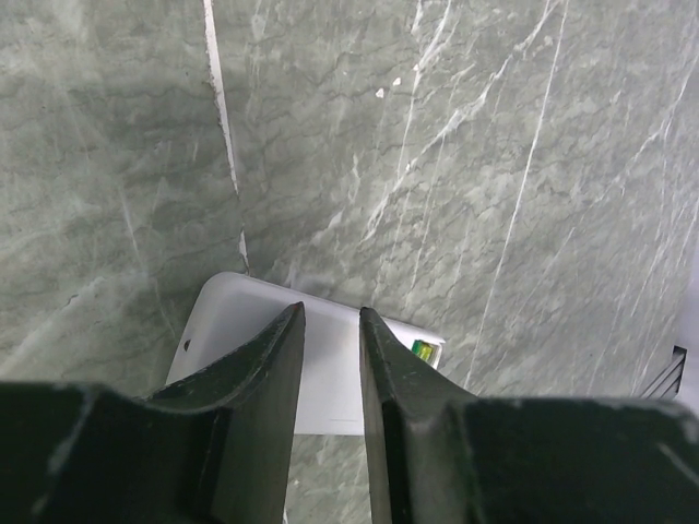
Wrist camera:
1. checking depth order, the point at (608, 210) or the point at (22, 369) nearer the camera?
The point at (22, 369) sits closer.
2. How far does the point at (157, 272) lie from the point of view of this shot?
I'd estimate 13.9 cm.
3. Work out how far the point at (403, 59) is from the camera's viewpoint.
The depth is 18.1 cm.
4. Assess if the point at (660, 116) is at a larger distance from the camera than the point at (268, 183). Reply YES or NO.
YES
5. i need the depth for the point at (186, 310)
Maybe 14.7 cm.
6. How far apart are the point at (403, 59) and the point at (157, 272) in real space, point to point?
I get 13.1 cm.
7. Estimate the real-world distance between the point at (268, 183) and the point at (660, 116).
Around 38.3 cm, point to point.
